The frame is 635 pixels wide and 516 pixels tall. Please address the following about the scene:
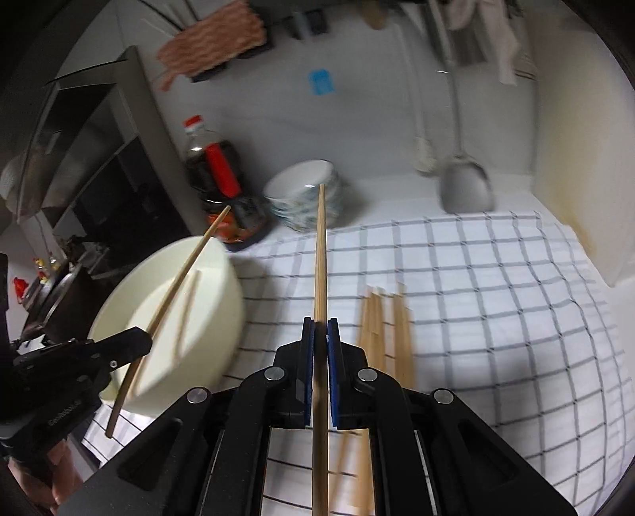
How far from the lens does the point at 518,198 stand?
0.340 meters

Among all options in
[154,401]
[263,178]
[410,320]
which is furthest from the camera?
[263,178]

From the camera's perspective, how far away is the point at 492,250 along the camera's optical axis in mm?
266

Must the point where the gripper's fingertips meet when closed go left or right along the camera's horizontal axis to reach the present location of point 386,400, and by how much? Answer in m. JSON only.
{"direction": "right", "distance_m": 0.019}

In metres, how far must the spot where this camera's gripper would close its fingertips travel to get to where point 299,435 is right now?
0.126

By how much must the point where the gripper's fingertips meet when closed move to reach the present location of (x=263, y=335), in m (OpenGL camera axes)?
(-0.067, -0.041, -0.151)

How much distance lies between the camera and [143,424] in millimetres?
209

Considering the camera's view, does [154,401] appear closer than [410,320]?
Yes

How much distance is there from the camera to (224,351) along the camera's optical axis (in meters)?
0.240

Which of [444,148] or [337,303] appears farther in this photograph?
[444,148]

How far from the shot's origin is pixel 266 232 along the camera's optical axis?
0.455 meters

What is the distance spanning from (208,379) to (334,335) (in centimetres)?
19.1

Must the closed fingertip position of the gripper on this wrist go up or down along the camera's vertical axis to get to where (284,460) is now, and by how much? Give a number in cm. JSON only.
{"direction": "down", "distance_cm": 13.2}

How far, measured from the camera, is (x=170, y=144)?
0.397 m

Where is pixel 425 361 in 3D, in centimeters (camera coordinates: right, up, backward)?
(10.1, -8.6, -20.5)

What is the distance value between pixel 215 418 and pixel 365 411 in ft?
0.154

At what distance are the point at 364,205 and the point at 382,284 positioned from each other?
0.208 m

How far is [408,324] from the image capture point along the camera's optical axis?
237 millimetres

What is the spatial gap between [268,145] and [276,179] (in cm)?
7.7

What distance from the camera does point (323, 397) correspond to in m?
0.095

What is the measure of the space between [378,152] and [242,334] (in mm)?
362

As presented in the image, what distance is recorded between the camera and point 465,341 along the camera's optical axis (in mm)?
204

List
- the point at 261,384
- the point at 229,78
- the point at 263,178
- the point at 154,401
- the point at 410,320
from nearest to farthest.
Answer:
the point at 261,384 < the point at 154,401 < the point at 410,320 < the point at 229,78 < the point at 263,178

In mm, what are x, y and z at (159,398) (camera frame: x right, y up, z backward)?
(-154, -123, -175)

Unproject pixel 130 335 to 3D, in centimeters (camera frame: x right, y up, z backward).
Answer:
(-13.3, -4.6, -13.0)

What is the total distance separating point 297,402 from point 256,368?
0.203m
